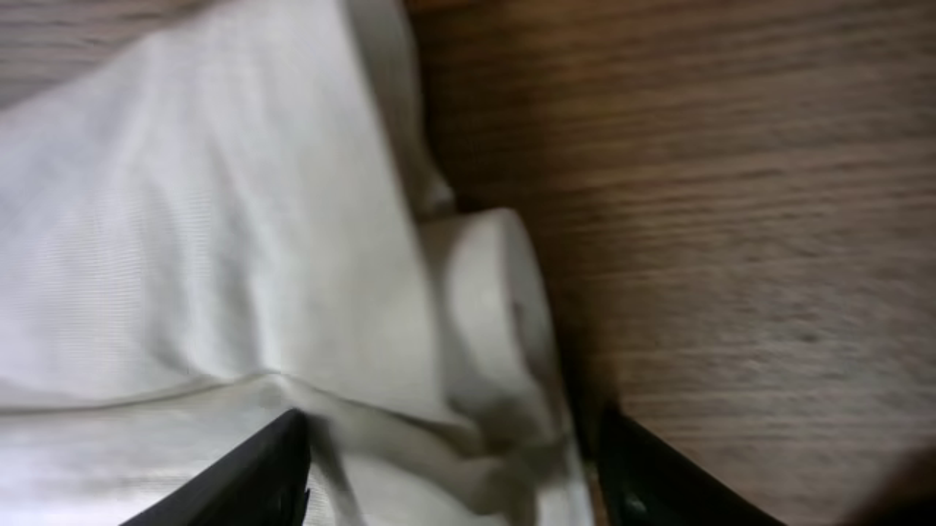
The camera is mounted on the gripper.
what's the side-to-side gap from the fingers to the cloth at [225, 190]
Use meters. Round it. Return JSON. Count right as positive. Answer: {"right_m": -0.04}
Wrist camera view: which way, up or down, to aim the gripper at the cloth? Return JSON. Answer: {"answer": "up"}
